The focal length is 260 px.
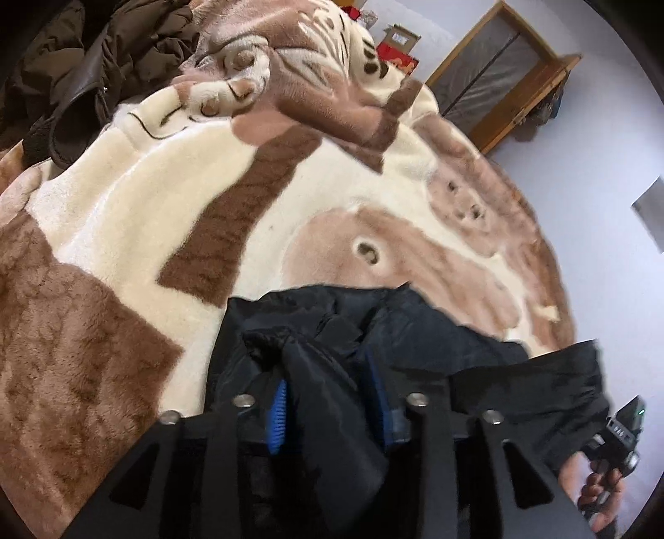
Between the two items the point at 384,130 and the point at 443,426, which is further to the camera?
the point at 384,130

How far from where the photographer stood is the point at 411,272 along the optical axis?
32.7 centimetres

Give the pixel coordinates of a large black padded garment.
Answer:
[415,331]

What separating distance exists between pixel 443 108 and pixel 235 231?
10.008 ft

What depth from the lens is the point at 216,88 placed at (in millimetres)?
268

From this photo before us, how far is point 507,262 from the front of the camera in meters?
0.50

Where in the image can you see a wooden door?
(494, 74)

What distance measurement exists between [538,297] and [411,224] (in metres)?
0.47

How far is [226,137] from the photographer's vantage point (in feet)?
0.93

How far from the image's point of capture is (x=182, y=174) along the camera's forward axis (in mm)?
233

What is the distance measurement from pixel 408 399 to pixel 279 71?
1.625 feet

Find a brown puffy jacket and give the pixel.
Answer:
(103,62)

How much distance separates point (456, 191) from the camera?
505 millimetres

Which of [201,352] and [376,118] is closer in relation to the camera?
[201,352]

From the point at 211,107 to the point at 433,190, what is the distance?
1.454 feet

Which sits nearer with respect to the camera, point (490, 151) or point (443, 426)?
point (443, 426)

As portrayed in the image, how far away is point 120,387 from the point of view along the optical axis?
0.429 feet

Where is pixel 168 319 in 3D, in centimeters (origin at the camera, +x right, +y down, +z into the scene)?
(-12.9, 2.7, 17.6)

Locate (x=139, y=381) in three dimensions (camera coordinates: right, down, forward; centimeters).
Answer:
(-14.1, 7.2, 14.1)

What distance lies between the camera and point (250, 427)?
0.07 metres
